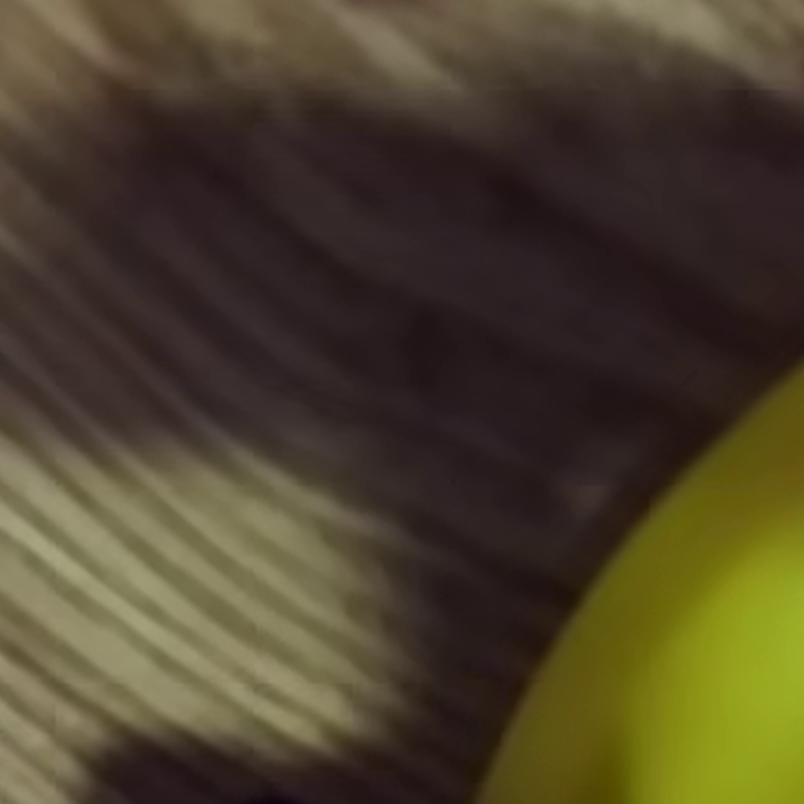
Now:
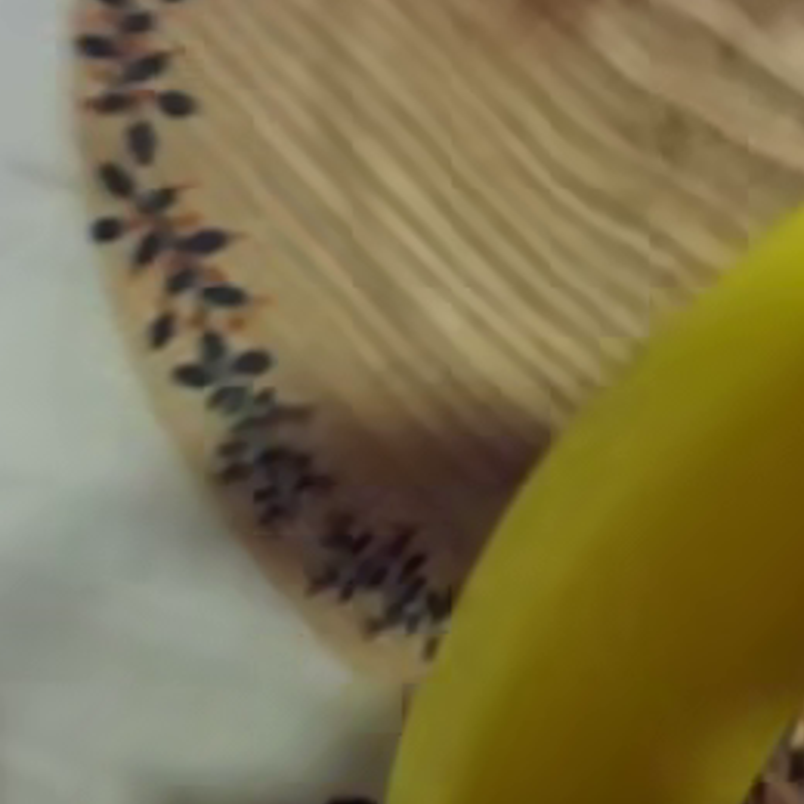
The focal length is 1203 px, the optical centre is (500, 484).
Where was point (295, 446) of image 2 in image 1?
out of view
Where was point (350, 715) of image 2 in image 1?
out of view
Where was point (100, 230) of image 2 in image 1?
out of view
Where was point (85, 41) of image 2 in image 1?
out of view
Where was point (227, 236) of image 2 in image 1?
out of view
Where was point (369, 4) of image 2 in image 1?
out of view
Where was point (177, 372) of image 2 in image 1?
out of view
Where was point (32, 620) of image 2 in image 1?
out of view
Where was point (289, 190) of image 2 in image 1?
out of view
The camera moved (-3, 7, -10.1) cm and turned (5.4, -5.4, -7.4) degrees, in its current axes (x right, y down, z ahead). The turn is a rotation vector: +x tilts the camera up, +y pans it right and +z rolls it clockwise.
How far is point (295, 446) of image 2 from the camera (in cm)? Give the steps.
Match in image 1: out of view, so can't triangulate
Depth ≈ 27.0 cm
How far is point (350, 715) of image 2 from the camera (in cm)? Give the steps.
Match in image 1: out of view, so can't triangulate
Depth ≈ 29.2 cm
